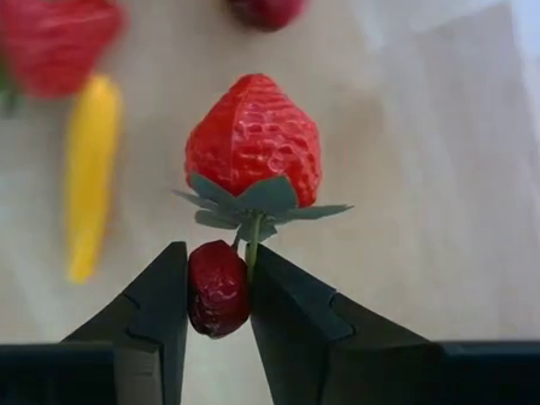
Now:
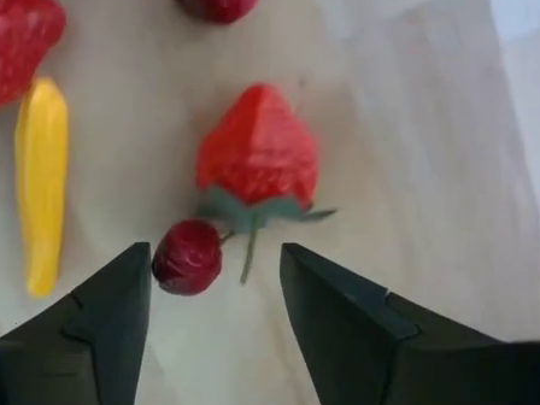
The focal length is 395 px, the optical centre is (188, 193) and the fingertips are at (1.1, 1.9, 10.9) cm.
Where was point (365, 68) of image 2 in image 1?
[397, 77]
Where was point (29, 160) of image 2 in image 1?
[81, 151]
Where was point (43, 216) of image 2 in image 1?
[89, 208]
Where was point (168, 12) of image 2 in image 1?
[218, 19]
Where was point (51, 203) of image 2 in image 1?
[97, 195]
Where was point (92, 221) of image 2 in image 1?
[133, 214]
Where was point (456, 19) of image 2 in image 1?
[481, 35]
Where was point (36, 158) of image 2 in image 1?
[88, 149]
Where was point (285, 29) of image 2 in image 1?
[326, 39]
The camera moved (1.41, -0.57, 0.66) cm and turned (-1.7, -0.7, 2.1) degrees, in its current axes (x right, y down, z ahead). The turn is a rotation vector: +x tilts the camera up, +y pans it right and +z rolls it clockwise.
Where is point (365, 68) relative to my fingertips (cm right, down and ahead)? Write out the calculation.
Match in image 1: (397, 77)
Lens distortion: small
Corrected for the turn = (397, 77) rotated by (1.7, 0.7, -2.1) degrees = (401, 56)
Shift in x = 401 - 365 = 36 px
Pixels from centre = 401 - 188 = 213 px
Depth = (focal length · move right - pixels from centre · move ahead) / shift = (395 · 1.41 - 213 · 0.66) / 36 = (556.95 - 140.58) / 36 = 416.37 / 36 = 11.6 cm
Right of the camera = (x - centre x) · depth / focal length = (365 - 188) · 11.6 / 395 = 5.2 cm
Down from the camera = (y - centre y) · depth / focal length = (68 - 193) · 11.6 / 395 = -3.7 cm
From the fingertips = (right, down, depth) - fingertips = (5.2, -3.7, 11.6) - (1.1, 1.9, 10.9) = (4.1, -5.6, 0.7) cm
Between the fingers? no
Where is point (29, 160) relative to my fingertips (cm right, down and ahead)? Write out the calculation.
Match in image 1: (81, 151)
Lens distortion: small
Corrected for the turn = (81, 151) rotated by (1.7, 0.7, -2.1) degrees = (84, 143)
Shift in x = 84 - 29 = 55 px
Pixels from centre = 84 - 188 = -104 px
Depth = (focal length · move right - pixels from centre · move ahead) / shift = (395 · 1.41 - (-104) · 0.66) / 55 = (556.95 - (-68.64)) / 55 = 625.59 / 55 = 11.4 cm
Right of the camera = (x - centre x) · depth / focal length = (29 - 188) · 11.4 / 395 = -4.6 cm
Down from the camera = (y - centre y) · depth / focal length = (160 - 193) · 11.4 / 395 = -1.0 cm
From the fingertips = (right, down, depth) - fingertips = (-4.6, -1.0, 11.4) - (1.1, 1.9, 10.9) = (-5.7, -2.9, 0.5) cm
Between the fingers? no
